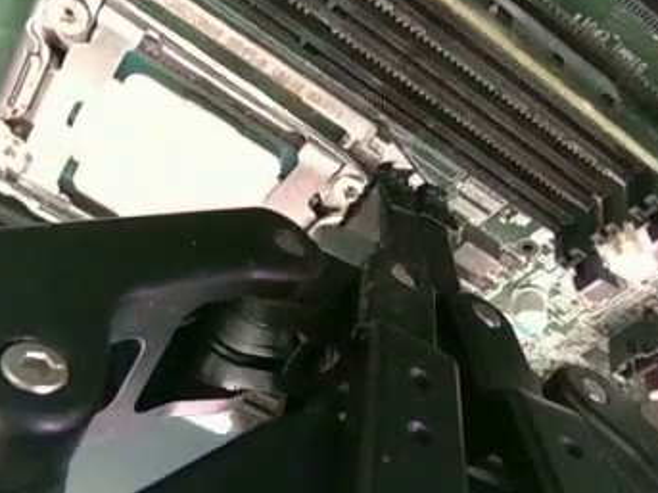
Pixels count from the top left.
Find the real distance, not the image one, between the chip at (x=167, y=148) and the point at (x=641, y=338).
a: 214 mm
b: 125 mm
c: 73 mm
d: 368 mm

b: 125 mm

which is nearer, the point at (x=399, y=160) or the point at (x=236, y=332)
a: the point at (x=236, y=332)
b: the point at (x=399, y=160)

a: the point at (x=236, y=332)

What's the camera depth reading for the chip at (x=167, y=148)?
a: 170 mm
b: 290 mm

a: 170 mm

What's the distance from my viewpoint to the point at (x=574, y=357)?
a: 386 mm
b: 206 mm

b: 206 mm

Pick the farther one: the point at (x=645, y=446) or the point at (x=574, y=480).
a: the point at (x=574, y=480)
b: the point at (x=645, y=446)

b: the point at (x=645, y=446)

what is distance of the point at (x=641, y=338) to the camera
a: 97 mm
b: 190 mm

b: 190 mm

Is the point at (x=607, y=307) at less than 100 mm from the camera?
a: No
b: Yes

a: No

